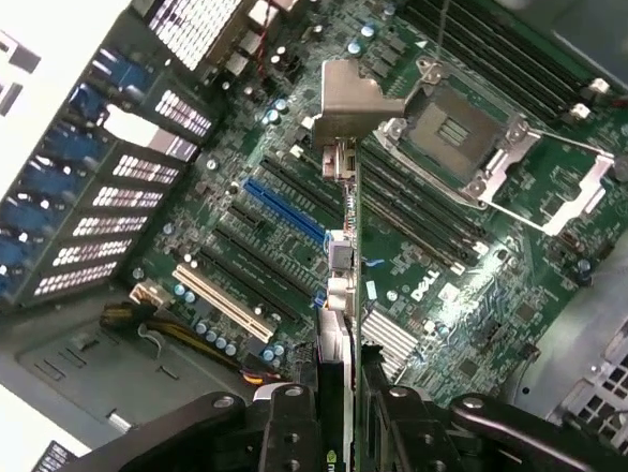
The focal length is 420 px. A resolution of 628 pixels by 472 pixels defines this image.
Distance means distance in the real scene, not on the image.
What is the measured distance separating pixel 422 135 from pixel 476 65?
6.1 cm

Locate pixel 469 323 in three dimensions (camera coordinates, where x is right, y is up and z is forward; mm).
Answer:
(115, -64, 310)

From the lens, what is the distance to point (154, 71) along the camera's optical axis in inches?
7.98

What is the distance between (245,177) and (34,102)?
15.9cm

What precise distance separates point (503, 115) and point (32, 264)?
0.31 m

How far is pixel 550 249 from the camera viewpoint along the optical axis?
30.6cm

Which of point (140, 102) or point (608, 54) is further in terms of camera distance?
point (608, 54)

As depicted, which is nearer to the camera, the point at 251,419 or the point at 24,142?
the point at 251,419

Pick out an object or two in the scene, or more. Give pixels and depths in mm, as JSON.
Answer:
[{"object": "processor socket", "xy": [458, 137], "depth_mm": 303}, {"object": "open computer case", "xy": [89, 190], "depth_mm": 212}, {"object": "graphics card", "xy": [341, 286], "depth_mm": 150}, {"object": "motherboard", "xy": [240, 202], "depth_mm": 313}]

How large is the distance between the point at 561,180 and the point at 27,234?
0.34 metres

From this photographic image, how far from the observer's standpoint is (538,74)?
0.29 meters

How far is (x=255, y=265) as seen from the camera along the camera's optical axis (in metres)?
0.32

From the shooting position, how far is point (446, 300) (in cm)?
31.0

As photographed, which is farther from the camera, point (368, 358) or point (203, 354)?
point (203, 354)

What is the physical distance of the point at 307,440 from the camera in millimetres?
83

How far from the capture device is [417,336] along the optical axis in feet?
1.02

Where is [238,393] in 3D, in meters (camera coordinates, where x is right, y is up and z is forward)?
(-0.053, -0.110, 0.295)

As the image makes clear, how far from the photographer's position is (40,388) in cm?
18.9
